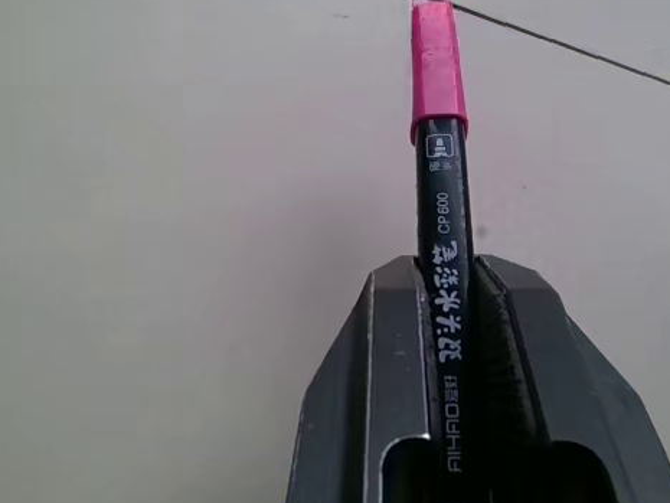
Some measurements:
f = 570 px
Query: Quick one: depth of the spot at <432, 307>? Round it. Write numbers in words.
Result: Eight centimetres.
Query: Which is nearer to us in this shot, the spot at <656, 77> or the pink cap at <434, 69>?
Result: The pink cap at <434, 69>.
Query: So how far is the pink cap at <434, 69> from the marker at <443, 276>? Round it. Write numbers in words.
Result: Four centimetres.
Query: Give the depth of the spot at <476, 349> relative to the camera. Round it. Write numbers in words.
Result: Eight centimetres.
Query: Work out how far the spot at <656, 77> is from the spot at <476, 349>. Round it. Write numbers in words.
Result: Fifteen centimetres.
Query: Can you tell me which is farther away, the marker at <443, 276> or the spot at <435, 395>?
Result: The marker at <443, 276>.
